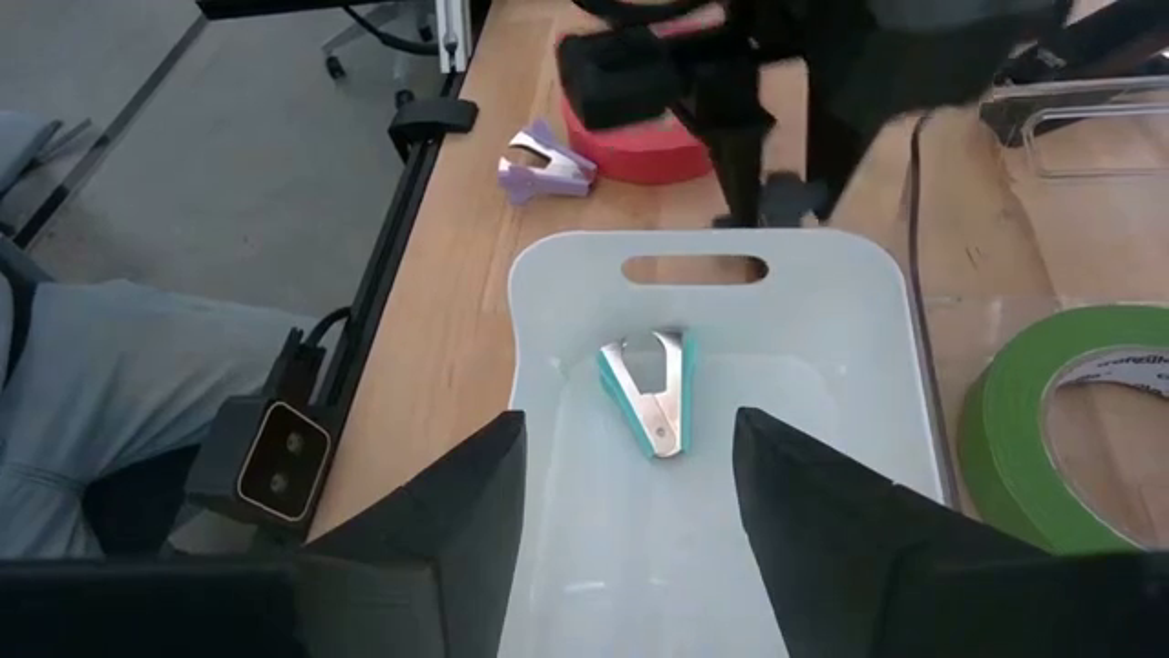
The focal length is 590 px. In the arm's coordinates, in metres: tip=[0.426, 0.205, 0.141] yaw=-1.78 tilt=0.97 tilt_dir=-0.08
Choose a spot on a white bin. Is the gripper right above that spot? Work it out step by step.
White bin: at (640, 585)
Where the gripper would land: (672, 591)
Gap right in the image ≈ -0.012 m
Gap up in the image ≈ 0.002 m
Image right, in the arm's axes = (cos(yaw), sin(yaw)) = (cos(-1.78), sin(-1.78)) = (-0.208, -0.978)
Image up, in the arm's axes = (-sin(yaw), cos(yaw)) = (0.978, -0.208)
Move = gap right × image right + gap up × image up = -0.012 × (-0.208, -0.978) + 0.002 × (0.978, -0.208) = (0.004, 0.011) m
New position = tip + move = (0.426, 0.205) + (0.004, 0.011) = (0.430, 0.216) m
Distance to move = √(0.004² + 0.011²) = 0.012 m
Lined up (within 0.02 m)? 0.012 < 0.02, so yes
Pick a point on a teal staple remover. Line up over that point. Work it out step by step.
Teal staple remover: at (654, 412)
Where the gripper would land: (672, 591)
Gap right in the image ≈ -0.001 m
Gap up in the image ≈ 0.068 m
Image right, in the arm's axes = (cos(yaw), sin(yaw)) = (cos(-1.78), sin(-1.78)) = (-0.208, -0.978)
Image up, in the arm's axes = (-sin(yaw), cos(yaw)) = (0.978, -0.208)
Move = gap right × image right + gap up × image up = -0.001 × (-0.208, -0.978) + 0.068 × (0.978, -0.208) = (0.067, -0.013) m
New position = tip + move = (0.426, 0.205) + (0.067, -0.013) = (0.493, 0.192) m
Distance to move = √(0.067² + (-0.013)²) = 0.068 m
Lined up before moving (within 0.02 m)? 0.068 ≥ 0.02, so no
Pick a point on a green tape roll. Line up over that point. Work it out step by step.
Green tape roll: at (1102, 344)
Where the gripper would land: (672, 591)
Gap right in the image ≈ 0.173 m
Gap up in the image ≈ 0.079 m
Image right, in the arm's axes = (cos(yaw), sin(yaw)) = (cos(-1.78), sin(-1.78)) = (-0.208, -0.978)
Image up, in the arm's axes = (-sin(yaw), cos(yaw)) = (0.978, -0.208)
Move = gap right × image right + gap up × image up = 0.173 × (-0.208, -0.978) + 0.079 × (0.978, -0.208) = (0.041, -0.186) m
New position = tip + move = (0.426, 0.205) + (0.041, -0.186) = (0.467, 0.019) m
Distance to move = √(0.041² + (-0.186)²) = 0.190 m
Lined up before moving (within 0.02 m)? 0.190 ≥ 0.02, so no
